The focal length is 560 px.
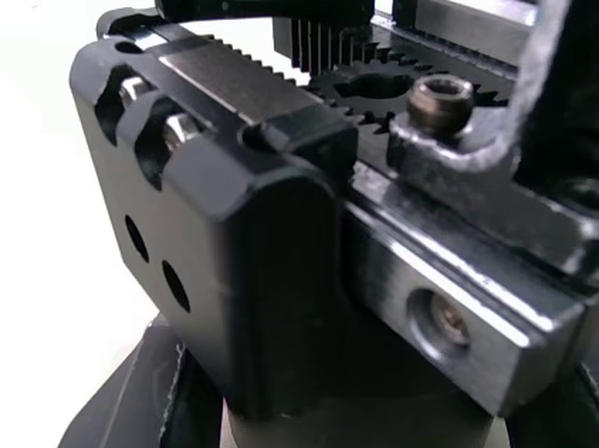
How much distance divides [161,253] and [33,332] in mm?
68

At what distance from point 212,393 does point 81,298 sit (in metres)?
0.058

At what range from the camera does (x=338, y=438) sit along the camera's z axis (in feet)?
0.237

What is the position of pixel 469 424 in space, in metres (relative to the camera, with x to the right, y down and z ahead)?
(0.024, 0.029, 0.076)

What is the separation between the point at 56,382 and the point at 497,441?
3.28 inches

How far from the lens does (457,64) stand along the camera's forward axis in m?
0.069

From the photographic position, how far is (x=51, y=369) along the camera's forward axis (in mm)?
108

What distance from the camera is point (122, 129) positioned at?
0.206ft

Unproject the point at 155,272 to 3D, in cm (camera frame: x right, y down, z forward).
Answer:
(-1.7, 0.6, 6.7)

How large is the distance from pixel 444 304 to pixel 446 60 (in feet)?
0.111

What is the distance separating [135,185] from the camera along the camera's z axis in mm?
64

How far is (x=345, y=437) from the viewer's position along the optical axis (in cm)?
7.2

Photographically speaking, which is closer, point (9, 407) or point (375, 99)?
point (375, 99)

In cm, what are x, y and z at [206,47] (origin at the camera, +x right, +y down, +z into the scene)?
(-1.1, -2.2, 7.1)

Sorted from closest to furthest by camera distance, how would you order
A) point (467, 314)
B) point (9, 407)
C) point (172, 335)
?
point (467, 314) → point (172, 335) → point (9, 407)

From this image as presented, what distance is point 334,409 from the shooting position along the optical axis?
6.9cm

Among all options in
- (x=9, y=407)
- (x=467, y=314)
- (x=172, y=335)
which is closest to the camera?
(x=467, y=314)

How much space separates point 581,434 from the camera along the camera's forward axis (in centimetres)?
6.3

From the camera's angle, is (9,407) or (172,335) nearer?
(172,335)

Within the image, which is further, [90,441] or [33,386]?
[33,386]

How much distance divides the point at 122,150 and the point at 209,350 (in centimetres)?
2.5

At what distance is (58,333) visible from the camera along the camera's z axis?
11.4 centimetres

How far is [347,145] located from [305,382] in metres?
0.027
